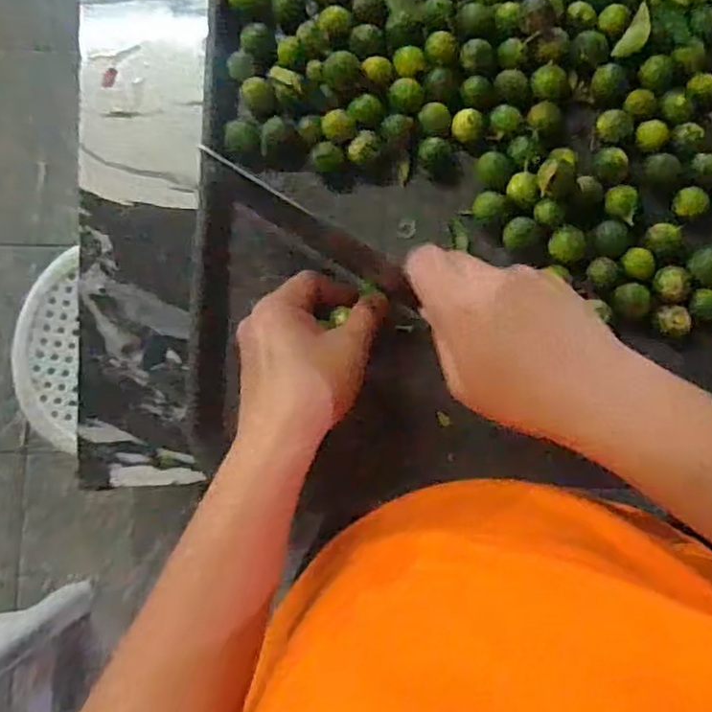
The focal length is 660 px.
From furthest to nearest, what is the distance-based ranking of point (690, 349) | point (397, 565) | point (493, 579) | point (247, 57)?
point (247, 57)
point (690, 349)
point (397, 565)
point (493, 579)

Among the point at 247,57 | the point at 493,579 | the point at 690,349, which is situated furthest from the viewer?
the point at 247,57

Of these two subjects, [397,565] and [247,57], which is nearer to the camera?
[397,565]

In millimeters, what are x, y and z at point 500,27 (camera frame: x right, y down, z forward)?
(94, -213, 400)

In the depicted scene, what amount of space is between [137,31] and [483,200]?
0.873 ft

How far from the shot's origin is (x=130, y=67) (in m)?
0.452

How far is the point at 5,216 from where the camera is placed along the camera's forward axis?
1.547m

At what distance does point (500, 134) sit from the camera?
0.402m

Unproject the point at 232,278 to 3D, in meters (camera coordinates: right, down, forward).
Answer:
(-0.080, -0.053, 0.441)

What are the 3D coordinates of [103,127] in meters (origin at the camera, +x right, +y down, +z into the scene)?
(-0.168, -0.155, 0.452)

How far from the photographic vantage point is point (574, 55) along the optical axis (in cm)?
39.1

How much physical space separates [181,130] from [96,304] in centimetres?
13.0

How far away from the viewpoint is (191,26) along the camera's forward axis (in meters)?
0.448

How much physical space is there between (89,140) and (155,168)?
0.047 m

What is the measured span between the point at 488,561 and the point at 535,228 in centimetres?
20.2

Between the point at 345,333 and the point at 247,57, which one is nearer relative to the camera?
the point at 345,333

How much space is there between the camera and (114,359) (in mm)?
452

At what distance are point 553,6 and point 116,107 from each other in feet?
0.971

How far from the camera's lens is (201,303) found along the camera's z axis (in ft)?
1.417

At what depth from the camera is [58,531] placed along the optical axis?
4.640ft

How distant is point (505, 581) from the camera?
303 millimetres

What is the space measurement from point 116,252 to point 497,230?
0.253 metres

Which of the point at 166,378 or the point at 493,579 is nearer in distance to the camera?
the point at 493,579
